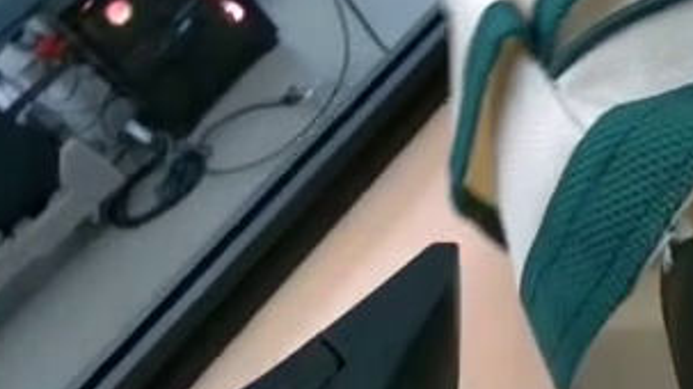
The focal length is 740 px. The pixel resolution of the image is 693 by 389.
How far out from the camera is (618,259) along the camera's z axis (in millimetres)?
98

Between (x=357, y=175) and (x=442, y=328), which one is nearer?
(x=442, y=328)

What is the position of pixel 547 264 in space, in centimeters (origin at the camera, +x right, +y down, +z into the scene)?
(2.9, 1.0, 10.5)

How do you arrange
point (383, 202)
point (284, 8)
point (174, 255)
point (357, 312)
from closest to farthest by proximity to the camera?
point (357, 312) → point (383, 202) → point (174, 255) → point (284, 8)

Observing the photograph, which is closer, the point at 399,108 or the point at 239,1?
the point at 399,108

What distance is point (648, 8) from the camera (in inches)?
4.52

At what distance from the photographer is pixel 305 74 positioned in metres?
2.08

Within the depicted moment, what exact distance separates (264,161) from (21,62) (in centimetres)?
93.2

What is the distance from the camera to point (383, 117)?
0.25m

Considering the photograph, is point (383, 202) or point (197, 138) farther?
point (197, 138)

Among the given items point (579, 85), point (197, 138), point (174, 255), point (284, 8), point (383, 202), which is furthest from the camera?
point (284, 8)

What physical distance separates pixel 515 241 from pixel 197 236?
1.76 meters

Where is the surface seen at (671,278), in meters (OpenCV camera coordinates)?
(0.044, 0.012, 0.096)

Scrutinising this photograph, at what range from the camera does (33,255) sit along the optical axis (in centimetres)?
205.4

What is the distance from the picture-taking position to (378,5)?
2.08 meters

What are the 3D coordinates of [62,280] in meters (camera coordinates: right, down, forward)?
(-0.699, 0.210, 2.055)

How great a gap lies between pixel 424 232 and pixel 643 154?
128 mm

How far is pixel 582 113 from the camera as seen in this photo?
11.4cm

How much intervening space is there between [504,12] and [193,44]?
2172 mm

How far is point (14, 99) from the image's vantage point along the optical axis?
2.30 meters

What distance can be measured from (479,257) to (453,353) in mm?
109

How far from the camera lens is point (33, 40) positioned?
2.36 meters

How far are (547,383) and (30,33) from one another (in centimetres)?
242.0
